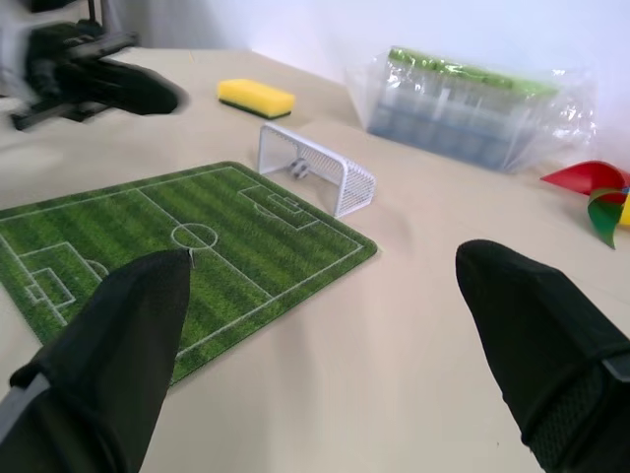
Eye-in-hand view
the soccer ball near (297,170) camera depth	430 millimetres
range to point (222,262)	272 millimetres
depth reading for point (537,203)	476 millimetres
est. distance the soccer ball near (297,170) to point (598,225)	346 millimetres
